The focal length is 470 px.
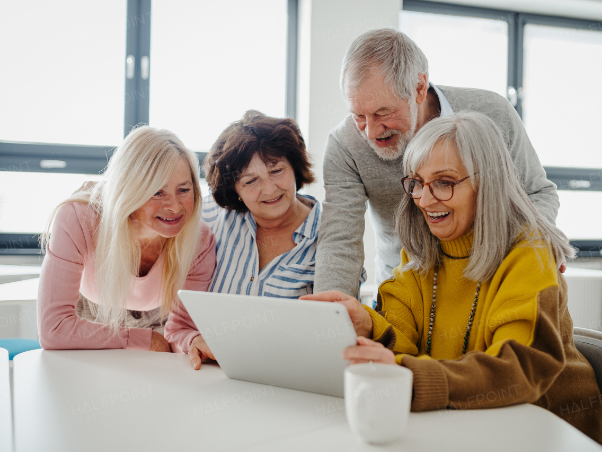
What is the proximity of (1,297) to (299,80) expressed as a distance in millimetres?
2543

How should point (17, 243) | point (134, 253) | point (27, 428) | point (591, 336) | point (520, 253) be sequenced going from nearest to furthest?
point (27, 428), point (520, 253), point (591, 336), point (134, 253), point (17, 243)

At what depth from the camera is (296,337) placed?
768mm

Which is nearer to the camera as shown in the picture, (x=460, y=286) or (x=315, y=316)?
(x=315, y=316)

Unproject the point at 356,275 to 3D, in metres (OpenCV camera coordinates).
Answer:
(0.17, 0.15, 1.43)

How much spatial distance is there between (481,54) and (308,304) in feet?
13.2

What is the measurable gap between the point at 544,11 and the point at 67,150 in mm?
4138

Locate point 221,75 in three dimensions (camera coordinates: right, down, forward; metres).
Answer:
(-0.60, -1.15, 3.57)

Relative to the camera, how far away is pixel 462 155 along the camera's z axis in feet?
3.41

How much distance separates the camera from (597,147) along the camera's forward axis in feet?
14.2

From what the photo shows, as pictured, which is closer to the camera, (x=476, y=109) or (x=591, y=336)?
(x=591, y=336)

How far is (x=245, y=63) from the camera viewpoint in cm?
362

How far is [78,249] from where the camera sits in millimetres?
1331

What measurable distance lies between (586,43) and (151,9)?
12.6ft

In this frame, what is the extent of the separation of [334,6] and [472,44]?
1386 millimetres

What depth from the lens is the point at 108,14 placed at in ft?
11.1

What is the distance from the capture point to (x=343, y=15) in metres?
3.40

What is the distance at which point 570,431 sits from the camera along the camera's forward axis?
0.67 meters

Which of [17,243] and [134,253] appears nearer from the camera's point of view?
[134,253]

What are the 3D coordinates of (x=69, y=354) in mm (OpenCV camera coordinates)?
(-544, 300, 1109)

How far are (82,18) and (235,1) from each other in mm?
1097

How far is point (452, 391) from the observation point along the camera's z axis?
74cm

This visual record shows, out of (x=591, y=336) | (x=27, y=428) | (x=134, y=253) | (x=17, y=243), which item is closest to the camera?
(x=27, y=428)
